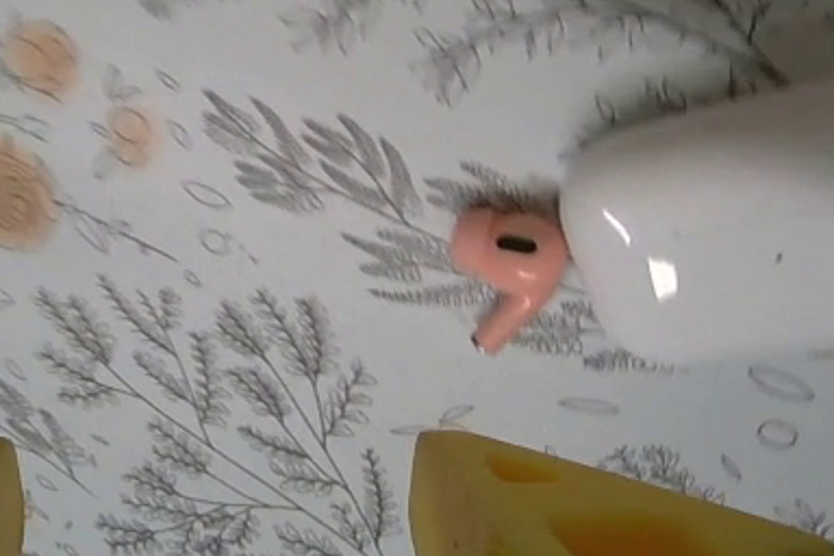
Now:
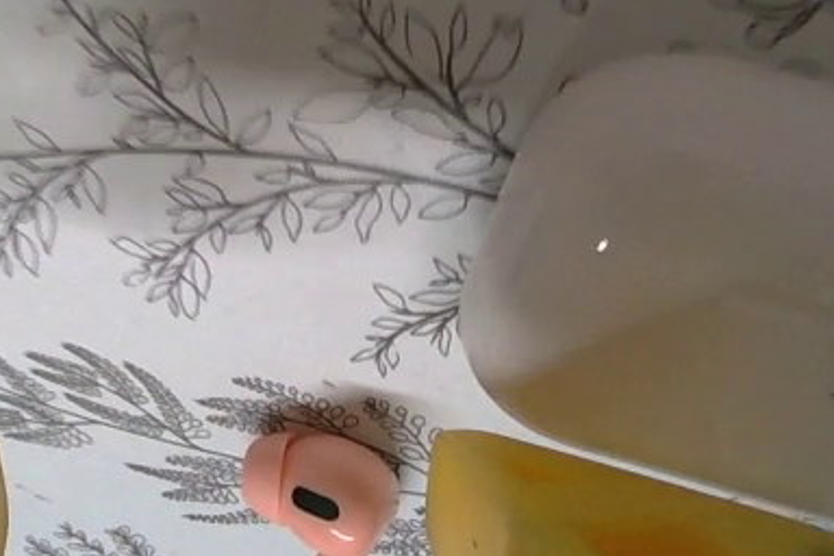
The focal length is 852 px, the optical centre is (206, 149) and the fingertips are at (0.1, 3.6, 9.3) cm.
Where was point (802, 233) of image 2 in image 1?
out of view
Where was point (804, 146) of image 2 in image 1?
out of view
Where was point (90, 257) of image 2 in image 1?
[392, 43]
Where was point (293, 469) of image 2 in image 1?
[501, 223]
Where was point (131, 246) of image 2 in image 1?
[427, 38]
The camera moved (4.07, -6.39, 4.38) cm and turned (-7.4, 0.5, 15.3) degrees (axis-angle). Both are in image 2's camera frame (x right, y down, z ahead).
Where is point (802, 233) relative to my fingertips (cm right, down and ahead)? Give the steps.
Same point in image 1: out of view, so can't triangulate
Depth by eye ≈ 7.4 cm
Right of the camera = (x − centre x) × depth ÷ focal length = (802 − 206) × 7.4 ÷ 852 = 5.2 cm
Down from the camera = (y − centre y) × depth ÷ focal length = (233 − 149) × 7.4 ÷ 852 = 0.7 cm
From the fingertips = (right, down, depth) − fingertips = (5.2, 0.7, 7.4) − (0.1, 3.6, 9.3) = (5.1, -2.9, -1.9) cm
Between the fingers? no
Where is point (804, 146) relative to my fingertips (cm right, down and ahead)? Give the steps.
Same point in image 1: out of view, so can't triangulate
Depth by eye ≈ 7.4 cm
Right of the camera = (x − centre x) × depth ÷ focal length = (804 − 206) × 7.4 ÷ 852 = 5.2 cm
Down from the camera = (y − centre y) × depth ÷ focal length = (146 − 149) × 7.4 ÷ 852 = 0.0 cm
From the fingertips = (right, down, depth) − fingertips = (5.2, 0.0, 7.4) − (0.1, 3.6, 9.3) = (5.1, -3.6, -1.9) cm
Between the fingers? no
